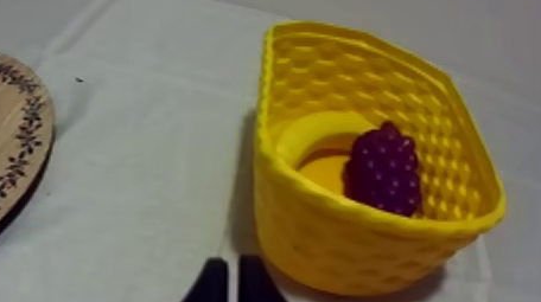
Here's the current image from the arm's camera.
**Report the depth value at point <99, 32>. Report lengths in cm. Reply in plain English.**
Seen from the camera, point <99, 32> lies at a depth of 50.4 centimeters.

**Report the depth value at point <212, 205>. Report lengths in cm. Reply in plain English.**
Seen from the camera, point <212, 205> lies at a depth of 35.5 centimeters.

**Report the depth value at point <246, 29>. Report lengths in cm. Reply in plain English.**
Seen from the camera, point <246, 29> lies at a depth of 58.4 centimeters.

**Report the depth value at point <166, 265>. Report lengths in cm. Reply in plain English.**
Seen from the camera, point <166, 265> lies at a depth of 30.5 centimeters.

